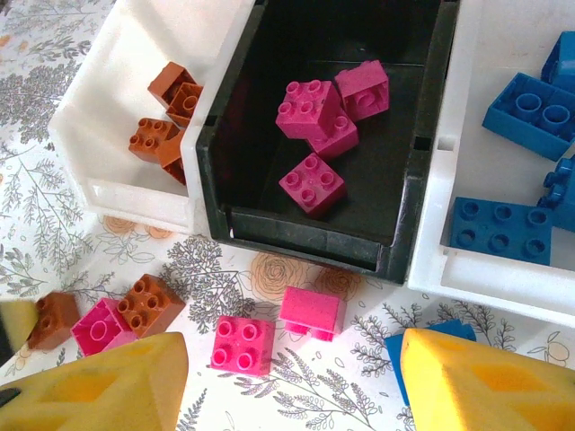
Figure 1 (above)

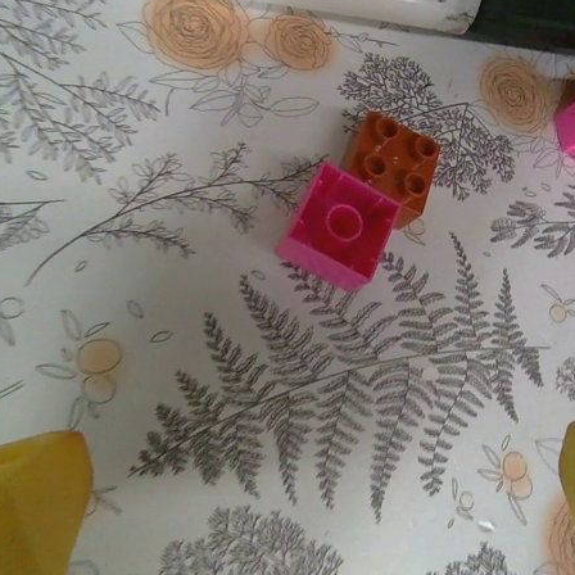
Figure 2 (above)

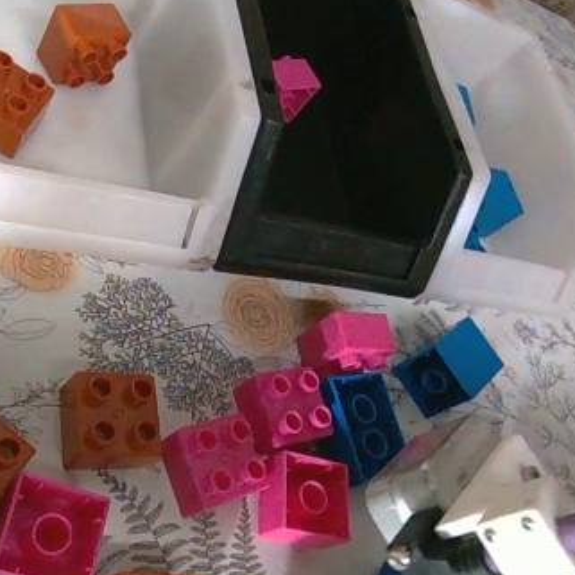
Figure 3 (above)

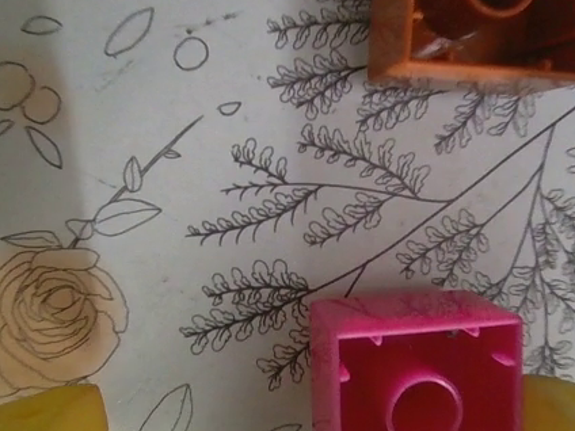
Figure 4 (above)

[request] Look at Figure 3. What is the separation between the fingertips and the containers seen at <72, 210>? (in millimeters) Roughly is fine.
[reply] 187 millimeters
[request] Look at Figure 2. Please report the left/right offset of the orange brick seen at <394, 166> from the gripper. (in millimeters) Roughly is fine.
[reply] Right by 27 millimeters
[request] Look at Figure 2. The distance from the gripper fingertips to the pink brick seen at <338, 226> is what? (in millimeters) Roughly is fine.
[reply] 90 millimeters
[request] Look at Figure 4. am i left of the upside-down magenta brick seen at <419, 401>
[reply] Yes
